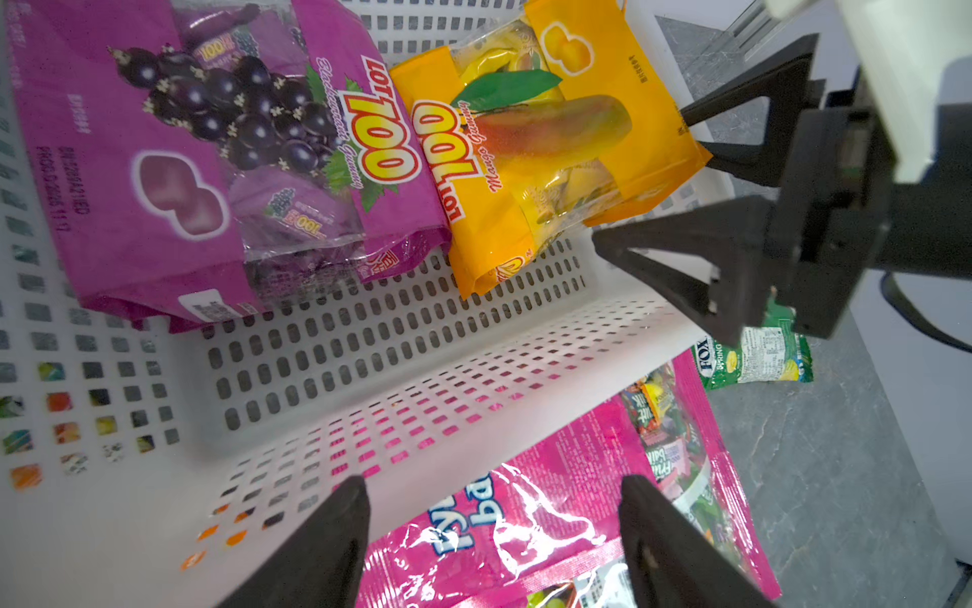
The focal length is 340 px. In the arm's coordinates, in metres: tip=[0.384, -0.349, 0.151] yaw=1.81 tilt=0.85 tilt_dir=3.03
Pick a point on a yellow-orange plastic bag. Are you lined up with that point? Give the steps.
Yellow-orange plastic bag: at (558, 142)
Where the gripper would land, going straight down: (464, 480)
Offset right in the image ≈ 0.058 m
Offset up in the image ≈ 0.161 m
Image right, in the arm's axes = (cos(yaw), sin(yaw)) = (cos(1.81), sin(1.81)) = (-0.237, 0.972)
Image up, in the arm's axes = (-sin(yaw), cos(yaw)) = (-0.972, -0.237)
Move = offset right × image right + offset up × image up = 0.058 × (-0.237, 0.972) + 0.161 × (-0.972, -0.237) = (-0.170, 0.018) m
Target = tip + move = (0.384, -0.349) + (-0.170, 0.018) = (0.214, -0.331) m
Length of the move = √((-0.170)² + 0.018²) = 0.171 m
Lined up (within 0.02 m)? 0.171 ≥ 0.02, so no
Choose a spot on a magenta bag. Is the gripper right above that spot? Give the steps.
Magenta bag: at (234, 178)
Where the gripper would land, going straight down: (464, 480)
Offset right in the image ≈ -0.097 m
Offset up in the image ≈ 0.114 m
Image right, in the arm's axes = (cos(yaw), sin(yaw)) = (cos(1.81), sin(1.81)) = (-0.237, 0.972)
Image up, in the arm's axes = (-sin(yaw), cos(yaw)) = (-0.972, -0.237)
Move = offset right × image right + offset up × image up = -0.097 × (-0.237, 0.972) + 0.114 × (-0.972, -0.237) = (-0.088, -0.121) m
Target = tip + move = (0.384, -0.349) + (-0.088, -0.121) = (0.296, -0.470) m
Length of the move = √((-0.088)² + (-0.121)²) = 0.150 m
Lined up (within 0.02 m)? 0.150 ≥ 0.02, so no
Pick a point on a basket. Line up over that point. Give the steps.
Basket: at (180, 444)
Where the gripper would land, going straight down: (464, 480)
Offset right in the image ≈ -0.110 m
Offset up in the image ≈ 0.009 m
Image right, in the arm's axes = (cos(yaw), sin(yaw)) = (cos(1.81), sin(1.81)) = (-0.237, 0.972)
Image up, in the arm's axes = (-sin(yaw), cos(yaw)) = (-0.972, -0.237)
Move = offset right × image right + offset up × image up = -0.110 × (-0.237, 0.972) + 0.009 × (-0.972, -0.237) = (0.017, -0.109) m
Target = tip + move = (0.384, -0.349) + (0.017, -0.109) = (0.401, -0.458) m
Length of the move = √(0.017² + (-0.109)²) = 0.110 m
Lined up before the move (within 0.02 m)? 0.110 ≥ 0.02, so no
